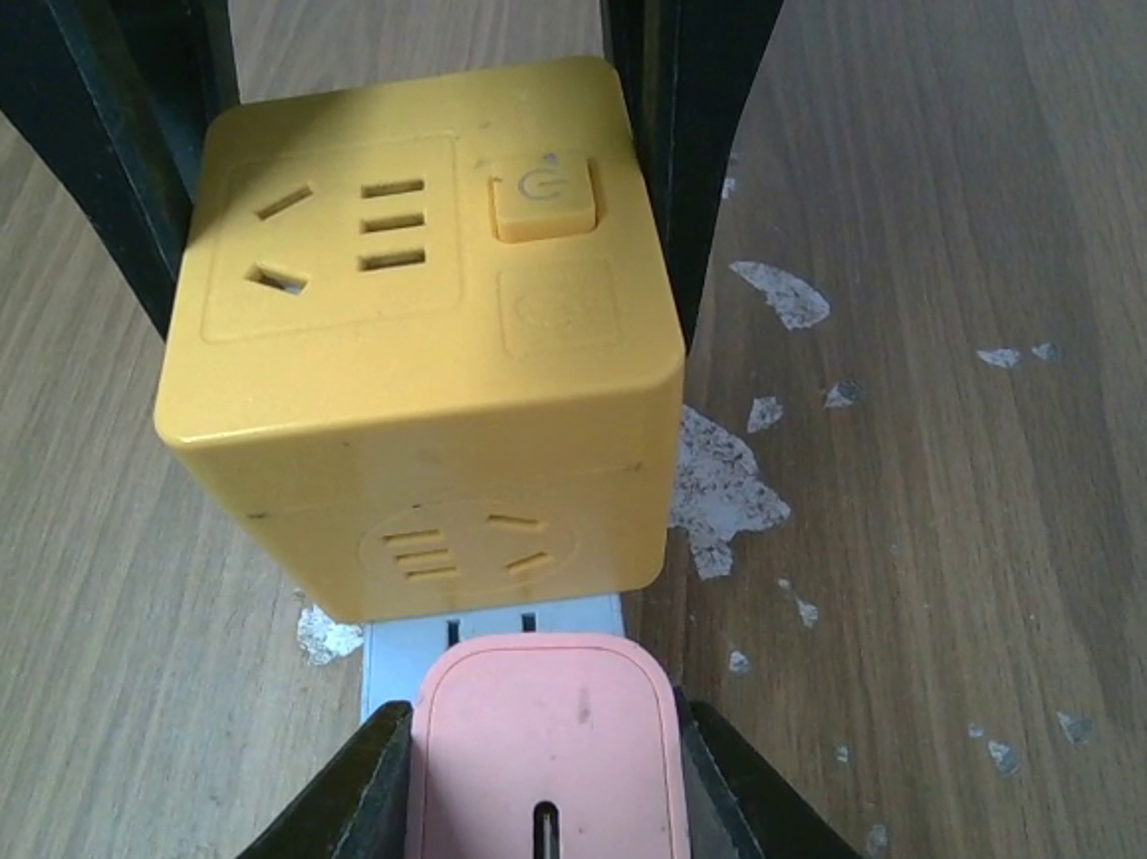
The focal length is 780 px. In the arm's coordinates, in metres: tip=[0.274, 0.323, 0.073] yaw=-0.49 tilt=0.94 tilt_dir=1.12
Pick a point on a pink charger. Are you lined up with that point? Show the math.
Pink charger: pixel (540, 784)
Going straight down, the gripper lands at: (546, 745)
Offset right in the image: about 0.000 m
Offset up in the image: about -0.007 m
Image right, in the arm's axes = (cos(yaw), sin(yaw)) = (cos(-0.49), sin(-0.49)) = (0.882, -0.471)
Image up, in the arm's axes = (-sin(yaw), cos(yaw)) = (0.471, 0.882)
Move = offset right * image right + offset up * image up = 0.000 * (0.882, -0.471) + (-0.007) * (0.471, 0.882) = (-0.003, -0.006) m
Target = tip + move = (0.274, 0.323) + (-0.003, -0.006) = (0.271, 0.317) m
Distance to move = sqrt((-0.003)^2 + (-0.006)^2) = 0.007 m
Lined up (within 0.02 m)? 0.007 < 0.02, so yes
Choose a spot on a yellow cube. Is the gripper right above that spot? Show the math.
Yellow cube: pixel (423, 300)
Going straight down, the gripper lands at: (546, 745)
Offset right in the image: about -0.012 m
Offset up in the image: about 0.044 m
Image right, in the arm's axes = (cos(yaw), sin(yaw)) = (cos(-0.49), sin(-0.49)) = (0.882, -0.471)
Image up, in the arm's axes = (-sin(yaw), cos(yaw)) = (0.471, 0.882)
Move = offset right * image right + offset up * image up = -0.012 * (0.882, -0.471) + 0.044 * (0.471, 0.882) = (0.010, 0.044) m
Target = tip + move = (0.274, 0.323) + (0.010, 0.044) = (0.284, 0.367) m
Distance to move = sqrt(0.010^2 + 0.044^2) = 0.045 m
Lined up (within 0.02 m)? 0.045 >= 0.02, so no
